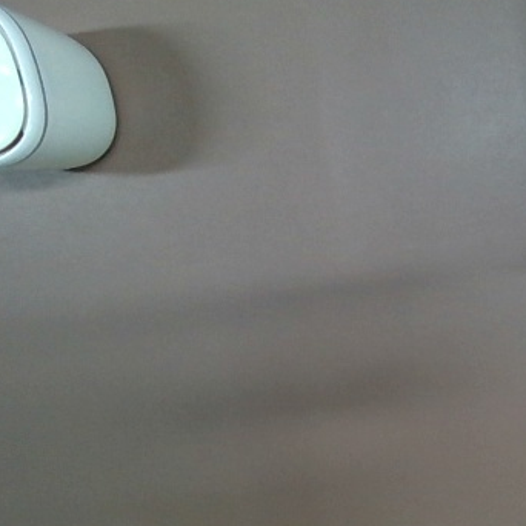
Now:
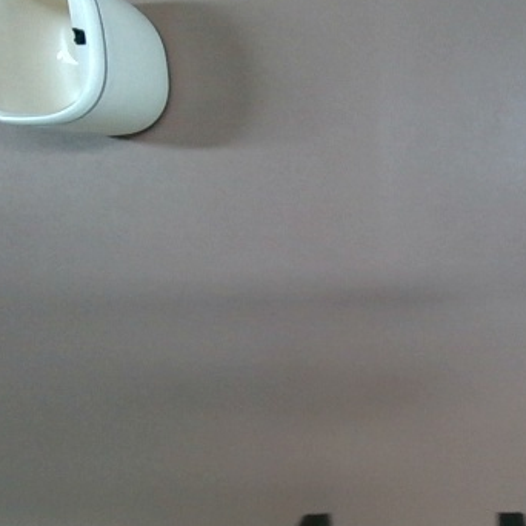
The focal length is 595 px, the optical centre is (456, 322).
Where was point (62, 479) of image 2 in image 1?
[51, 503]
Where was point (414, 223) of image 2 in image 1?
[369, 212]
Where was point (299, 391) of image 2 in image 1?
[274, 392]
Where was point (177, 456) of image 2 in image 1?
[162, 468]
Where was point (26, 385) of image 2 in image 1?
[3, 414]
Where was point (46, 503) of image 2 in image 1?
out of view
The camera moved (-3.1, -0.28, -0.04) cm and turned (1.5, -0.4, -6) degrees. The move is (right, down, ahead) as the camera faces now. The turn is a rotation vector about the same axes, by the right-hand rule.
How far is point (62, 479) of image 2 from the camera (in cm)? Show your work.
Same point in image 1: (51, 503)
Lens distortion: too large to triangulate
Depth by eye ≈ 68.7 cm
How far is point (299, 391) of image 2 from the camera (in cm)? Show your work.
Same point in image 1: (274, 392)
Lens distortion: small
With the camera's turn undone = (274, 392) rotated by (-1.5, 0.4, 6) degrees = (271, 388)
Shift in x = 271 - 299 = -28 px
Pixels from centre = 271 - 456 = -185 px
Depth = (focal length * move right - pixels from centre * move ahead) / shift = (595 * (-3.1) - (-185) * (-0.04)) / (-28) = (-1844.5 - 7.4) / (-28) = -1851.9 / (-28) = 66.1 cm
